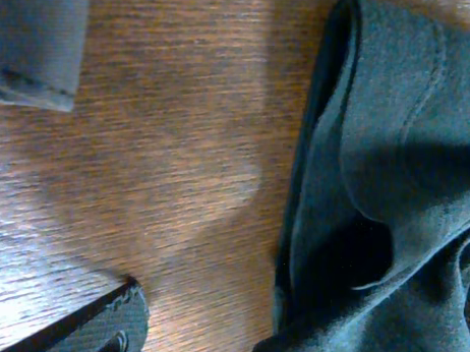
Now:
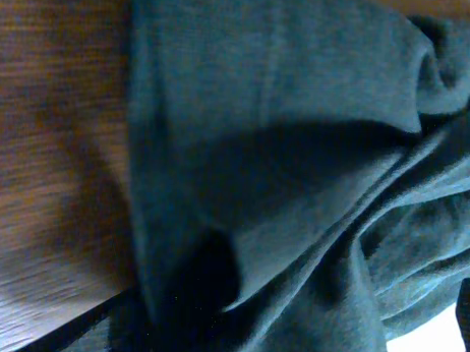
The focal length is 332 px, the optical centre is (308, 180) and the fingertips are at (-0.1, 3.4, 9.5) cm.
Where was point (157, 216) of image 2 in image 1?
[311, 206]
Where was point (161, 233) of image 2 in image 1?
[310, 220]
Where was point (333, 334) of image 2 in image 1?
[434, 329]
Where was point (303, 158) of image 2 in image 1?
[433, 172]
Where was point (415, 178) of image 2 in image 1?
out of view
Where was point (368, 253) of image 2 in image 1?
[462, 267]
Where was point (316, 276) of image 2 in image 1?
[421, 274]
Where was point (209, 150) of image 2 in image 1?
[361, 158]
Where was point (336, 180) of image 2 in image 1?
[463, 194]
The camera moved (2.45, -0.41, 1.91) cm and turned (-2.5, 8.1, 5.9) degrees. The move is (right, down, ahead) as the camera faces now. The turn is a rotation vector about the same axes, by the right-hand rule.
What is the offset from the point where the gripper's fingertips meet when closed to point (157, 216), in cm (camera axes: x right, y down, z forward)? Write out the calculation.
In image 1: (311, 206)
Lens distortion: small
Corrected for the turn = (311, 206) rotated by (2.5, -8.1, -5.9) degrees = (266, 194)
Disparity in x = 266 − 157 = 109 px
Pixels from centre = 266 − 308 = -42 px
Depth = (focal length × move right − pixels from centre × move ahead) ÷ disparity = (332 × 2.45 − (-42) × 1.91) ÷ 109 = (813.4 − (-80.22)) ÷ 109 = 893.62 ÷ 109 = 8.2 cm
Right of the camera = (x − centre x) × depth ÷ focal length = (157 − 308) × 8.2 ÷ 332 = -3.7 cm
Down from the camera = (y − centre y) × depth ÷ focal length = (216 − 180) × 8.2 ÷ 332 = 0.9 cm
From the fingertips = (right, down, depth) − fingertips = (-3.7, 0.9, 8.2) − (-0.1, 3.4, 9.5) = (-3.6, -2.5, -1.3) cm
Would closing now pinch that exact spot? no
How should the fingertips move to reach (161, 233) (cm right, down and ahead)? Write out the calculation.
In image 1: (310, 220)
Lens distortion: small
Corrected for the turn = (310, 220) rotated by (2.5, -8.1, -5.9) degrees = (266, 208)
Disparity in x = 266 − 161 = 105 px
Pixels from centre = 266 − 308 = -42 px
Depth = (focal length × move right − pixels from centre × move ahead) ÷ disparity = (332 × 2.45 − (-42) × 1.91) ÷ 105 = (813.4 − (-80.22)) ÷ 105 = 893.62 ÷ 105 = 8.5 cm
Right of the camera = (x − centre x) × depth ÷ focal length = (161 − 308) × 8.5 ÷ 332 = -3.8 cm
Down from the camera = (y − centre y) × depth ÷ focal length = (233 − 180) × 8.5 ÷ 332 = 1.4 cm
From the fingertips = (right, down, depth) − fingertips = (-3.8, 1.4, 8.5) − (-0.1, 3.4, 9.5) = (-3.7, -2.0, -1.0) cm
Would closing now pinch that exact spot? no
